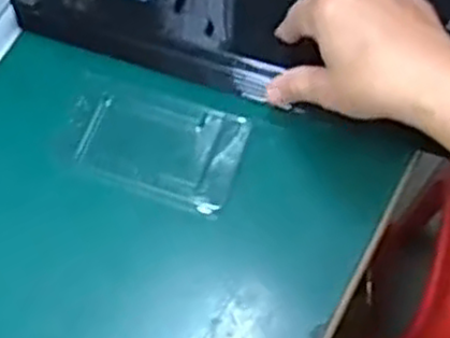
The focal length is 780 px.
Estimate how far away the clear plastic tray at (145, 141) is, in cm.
54.2
